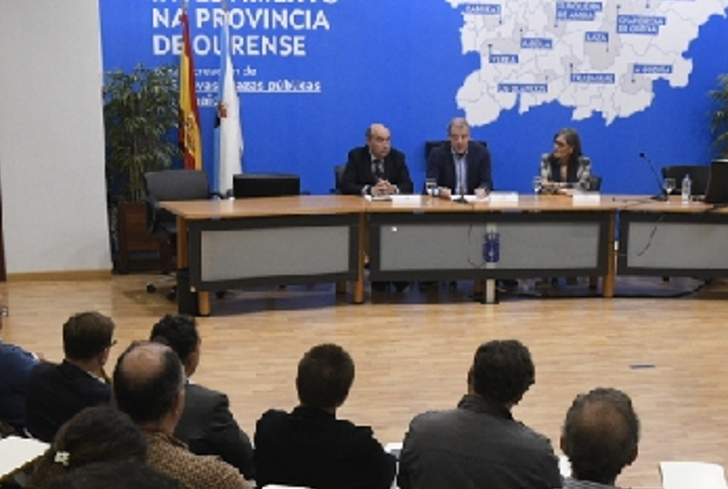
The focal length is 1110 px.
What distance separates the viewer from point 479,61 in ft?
33.1

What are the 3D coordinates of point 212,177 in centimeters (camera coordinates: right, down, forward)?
(-132, -58, 977)

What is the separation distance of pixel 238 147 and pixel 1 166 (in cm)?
196

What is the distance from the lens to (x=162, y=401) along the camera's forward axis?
2.86 meters

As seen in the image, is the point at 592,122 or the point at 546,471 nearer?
the point at 546,471

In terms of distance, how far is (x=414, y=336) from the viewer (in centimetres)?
747

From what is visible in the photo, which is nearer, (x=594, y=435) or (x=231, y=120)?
(x=594, y=435)

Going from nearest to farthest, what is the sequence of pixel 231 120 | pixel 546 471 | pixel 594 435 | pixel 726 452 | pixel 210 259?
pixel 594 435
pixel 546 471
pixel 726 452
pixel 210 259
pixel 231 120

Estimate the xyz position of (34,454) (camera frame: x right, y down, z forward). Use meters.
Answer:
(-1.01, 0.64, 3.36)

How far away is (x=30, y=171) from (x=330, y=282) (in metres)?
2.76

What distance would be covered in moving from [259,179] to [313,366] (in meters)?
5.55

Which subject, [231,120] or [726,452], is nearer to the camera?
[726,452]

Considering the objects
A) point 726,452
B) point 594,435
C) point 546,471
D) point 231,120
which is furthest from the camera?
point 231,120

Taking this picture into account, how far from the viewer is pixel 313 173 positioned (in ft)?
32.7

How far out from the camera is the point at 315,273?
8390 mm

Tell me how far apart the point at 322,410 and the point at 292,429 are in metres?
0.11

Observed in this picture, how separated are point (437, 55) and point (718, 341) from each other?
387 cm

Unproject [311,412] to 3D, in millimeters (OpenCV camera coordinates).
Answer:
(-161, 514, 3382)

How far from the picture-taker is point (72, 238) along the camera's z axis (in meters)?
9.41

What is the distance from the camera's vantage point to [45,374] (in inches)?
152

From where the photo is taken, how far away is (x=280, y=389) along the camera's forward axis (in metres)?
6.17

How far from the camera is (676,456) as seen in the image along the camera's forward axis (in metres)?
5.18

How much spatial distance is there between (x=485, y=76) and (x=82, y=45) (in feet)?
11.6
